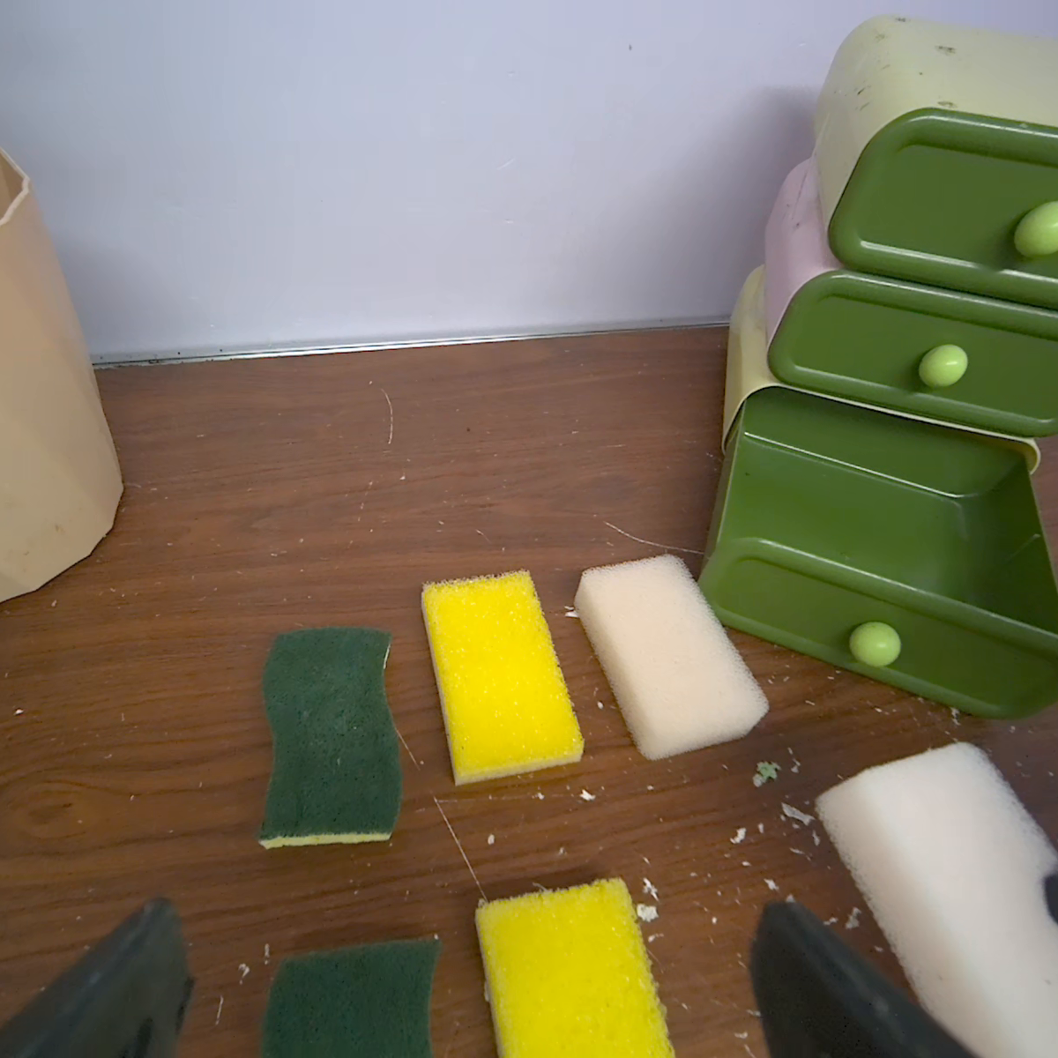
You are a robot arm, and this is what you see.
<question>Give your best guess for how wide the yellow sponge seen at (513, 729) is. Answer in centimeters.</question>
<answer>6.9 cm</answer>
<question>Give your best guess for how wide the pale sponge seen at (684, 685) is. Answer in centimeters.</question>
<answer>7.7 cm</answer>
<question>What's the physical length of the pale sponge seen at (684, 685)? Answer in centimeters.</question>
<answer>11.2 cm</answer>
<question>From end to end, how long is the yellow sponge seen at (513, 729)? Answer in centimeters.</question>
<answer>11.2 cm</answer>
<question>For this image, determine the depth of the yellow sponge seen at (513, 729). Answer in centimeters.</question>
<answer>31.7 cm</answer>
